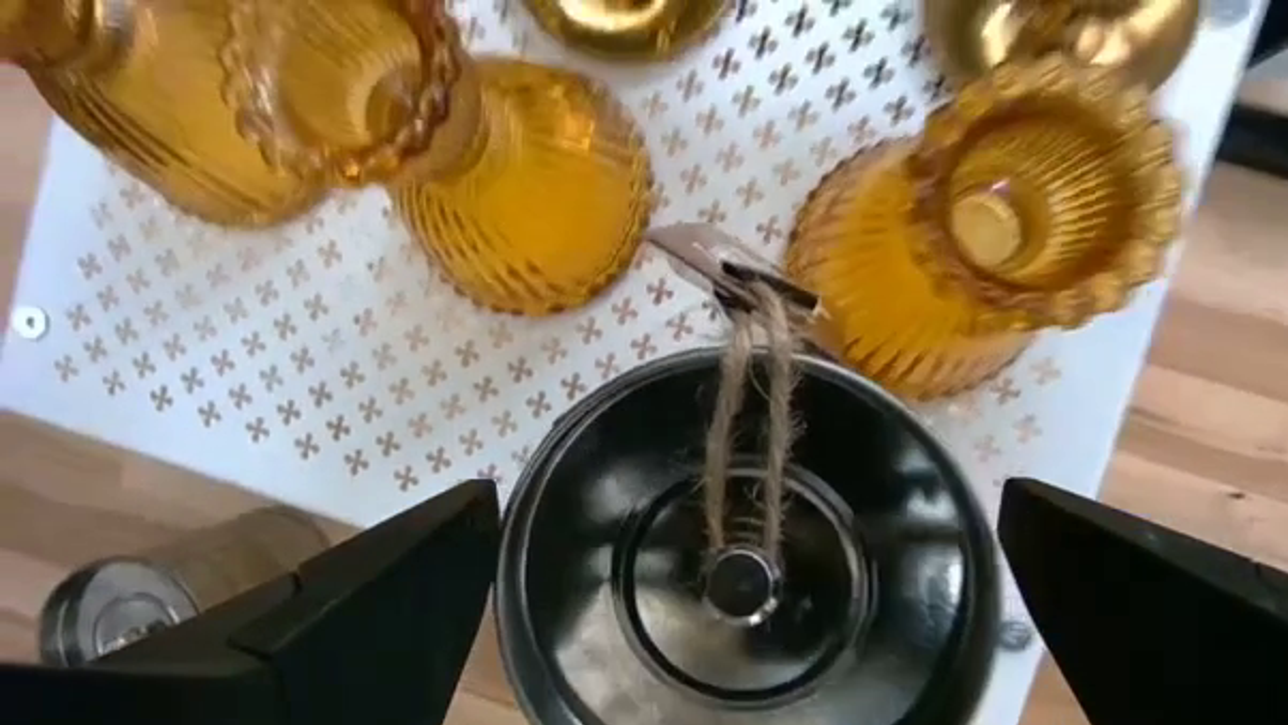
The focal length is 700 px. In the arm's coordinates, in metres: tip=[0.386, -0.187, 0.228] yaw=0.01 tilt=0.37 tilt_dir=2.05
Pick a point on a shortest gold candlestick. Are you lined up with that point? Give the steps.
Shortest gold candlestick: at (610, 35)
Spot straight below the gripper: (790, 446)
Offset right in the picture ≈ -0.047 m
Offset up in the picture ≈ 0.110 m
Picture right, in the arm's axes = (cos(yaw), sin(yaw)) = (cos(0.01), sin(0.01)) = (1.000, 0.010)
Picture up, in the arm's axes = (-sin(yaw), cos(yaw)) = (-0.010, 1.000)
Move = offset right × picture right + offset up × picture up = -0.047 × (1.000, 0.010) + 0.110 × (-0.010, 1.000) = (-0.048, 0.110) m
New position = tip + move = (0.386, -0.187) + (-0.048, 0.110) = (0.338, -0.077) m
Length of the move = √((-0.048)² + 0.110²) = 0.120 m
Lined up (within 0.02 m)? 0.120 ≥ 0.02, so no
